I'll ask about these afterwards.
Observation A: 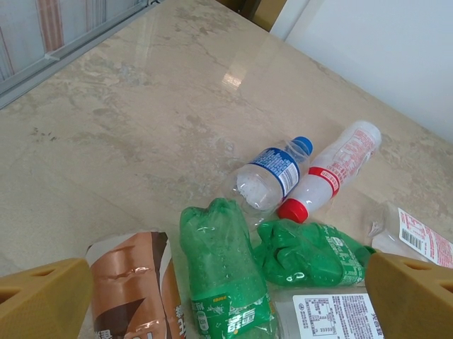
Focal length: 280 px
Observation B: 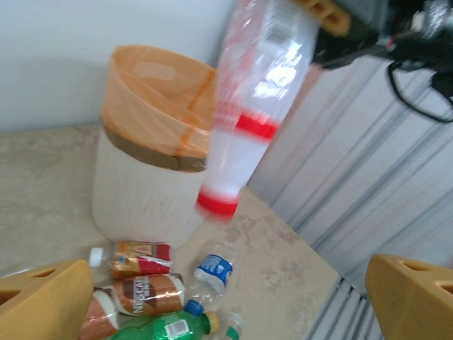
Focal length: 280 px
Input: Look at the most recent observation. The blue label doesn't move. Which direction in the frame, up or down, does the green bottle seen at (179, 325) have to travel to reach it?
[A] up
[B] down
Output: [A]
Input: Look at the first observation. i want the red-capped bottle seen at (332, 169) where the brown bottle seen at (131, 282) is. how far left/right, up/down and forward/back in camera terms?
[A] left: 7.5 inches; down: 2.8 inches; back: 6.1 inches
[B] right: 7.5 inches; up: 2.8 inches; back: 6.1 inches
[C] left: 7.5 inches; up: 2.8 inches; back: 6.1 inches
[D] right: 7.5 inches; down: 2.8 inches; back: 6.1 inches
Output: [A]
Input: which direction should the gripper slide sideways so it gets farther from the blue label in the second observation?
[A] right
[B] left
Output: [A]
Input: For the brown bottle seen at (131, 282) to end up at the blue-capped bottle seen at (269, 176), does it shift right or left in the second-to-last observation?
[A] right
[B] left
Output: [A]
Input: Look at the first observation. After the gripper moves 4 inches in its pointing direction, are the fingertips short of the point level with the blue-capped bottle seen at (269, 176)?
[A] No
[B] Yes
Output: [B]
